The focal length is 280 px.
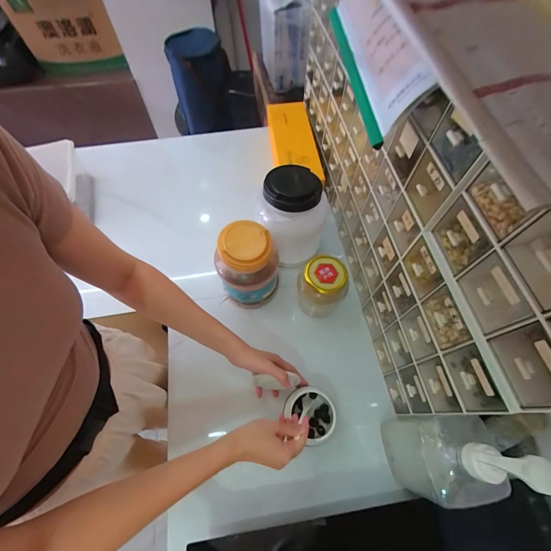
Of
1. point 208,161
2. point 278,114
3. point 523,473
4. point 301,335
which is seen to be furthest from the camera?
point 208,161

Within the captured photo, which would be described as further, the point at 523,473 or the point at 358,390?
the point at 358,390

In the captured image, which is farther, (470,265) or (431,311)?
(431,311)

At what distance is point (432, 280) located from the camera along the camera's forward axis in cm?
41.5

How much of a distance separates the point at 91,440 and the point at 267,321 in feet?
1.272

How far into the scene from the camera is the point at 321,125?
2.620 ft

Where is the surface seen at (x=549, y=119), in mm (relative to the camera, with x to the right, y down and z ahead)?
(231, -132, 236)

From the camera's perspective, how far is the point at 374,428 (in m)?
0.560

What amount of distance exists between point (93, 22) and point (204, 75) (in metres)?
1.296

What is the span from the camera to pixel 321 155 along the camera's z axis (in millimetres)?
816

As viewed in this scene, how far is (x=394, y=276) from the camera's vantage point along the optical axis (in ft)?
1.621

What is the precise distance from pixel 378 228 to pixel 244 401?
0.443m

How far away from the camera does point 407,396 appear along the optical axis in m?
0.497

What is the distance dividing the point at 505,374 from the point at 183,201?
1423mm

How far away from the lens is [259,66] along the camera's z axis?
1.167 meters

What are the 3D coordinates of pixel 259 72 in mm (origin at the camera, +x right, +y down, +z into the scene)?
(-71, -873, 1199)

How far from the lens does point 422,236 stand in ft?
1.293

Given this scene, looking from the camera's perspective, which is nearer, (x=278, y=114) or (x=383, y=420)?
(x=383, y=420)

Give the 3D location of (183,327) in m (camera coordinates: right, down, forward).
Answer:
(-0.159, 0.090, 0.483)

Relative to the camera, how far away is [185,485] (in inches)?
14.13

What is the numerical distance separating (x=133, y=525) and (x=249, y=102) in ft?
4.833

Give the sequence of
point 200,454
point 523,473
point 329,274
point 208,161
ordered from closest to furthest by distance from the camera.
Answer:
point 523,473 → point 200,454 → point 329,274 → point 208,161

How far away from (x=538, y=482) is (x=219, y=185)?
130.2 centimetres
